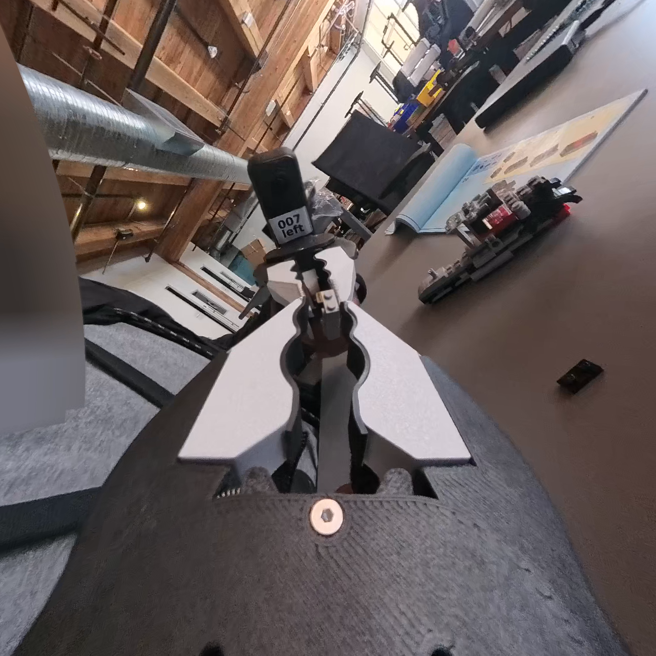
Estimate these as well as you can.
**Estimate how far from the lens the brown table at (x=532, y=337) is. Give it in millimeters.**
161

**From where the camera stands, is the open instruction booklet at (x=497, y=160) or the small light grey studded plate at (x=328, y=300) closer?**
small light grey studded plate

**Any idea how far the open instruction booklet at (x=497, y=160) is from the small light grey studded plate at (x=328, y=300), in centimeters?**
33.3

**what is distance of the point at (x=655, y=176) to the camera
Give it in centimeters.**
15.9

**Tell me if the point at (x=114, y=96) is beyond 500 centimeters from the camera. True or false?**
false

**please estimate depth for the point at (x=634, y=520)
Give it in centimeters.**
9.2

